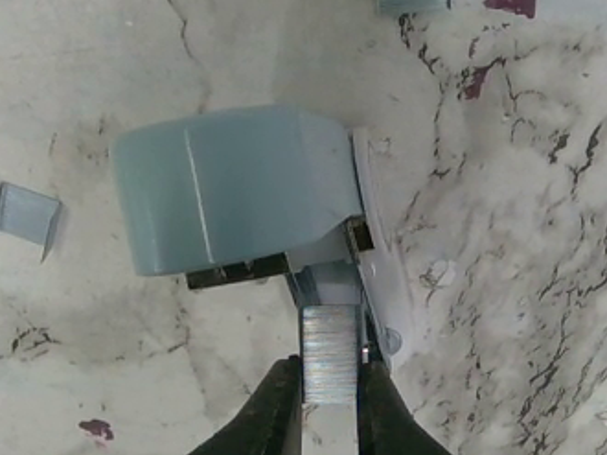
[request] From the camera's viewpoint, is pixel (550, 330) closer in than pixel (131, 185)?
[reply] No.
[request] Depth of pixel (45, 271) minus depth of pixel (306, 144)?
[reply] Roughly 9cm farther from the camera.
[request] Next, the distance between pixel (87, 234) and pixel (171, 19).
[reply] ~5cm
[request] Quick one: depth of pixel (87, 234)?
[reply] About 16cm.
[request] What distance separates pixel (171, 19) from the camera?
[reply] Somewhere near 14cm.
